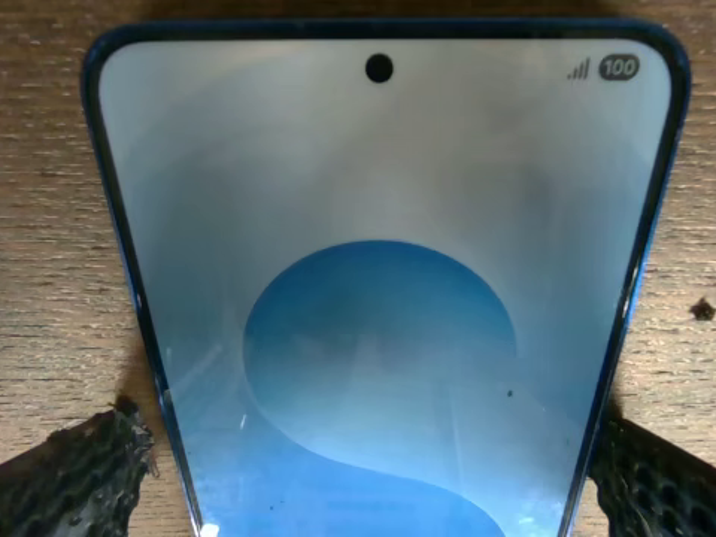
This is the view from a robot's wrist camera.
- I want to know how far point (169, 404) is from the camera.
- Depth: 3.5 inches.
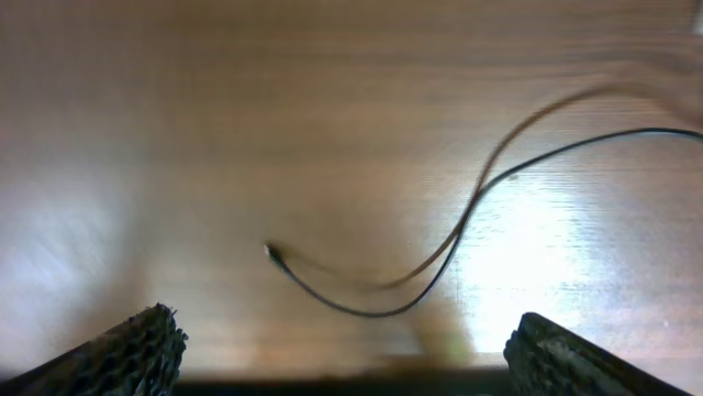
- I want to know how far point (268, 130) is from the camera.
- Depth: 10.7 inches.
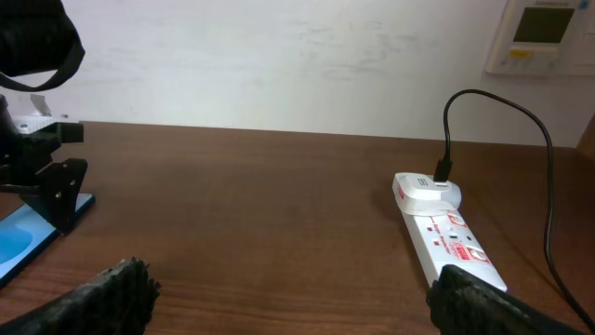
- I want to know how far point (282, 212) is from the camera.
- Depth: 15.5 inches.
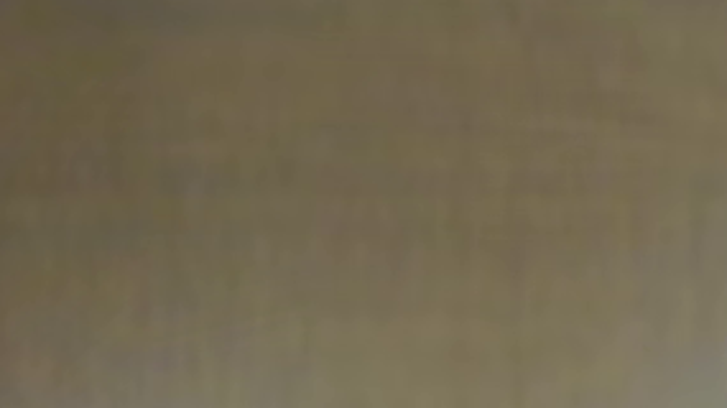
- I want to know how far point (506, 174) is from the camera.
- Depth: 14.5 inches.
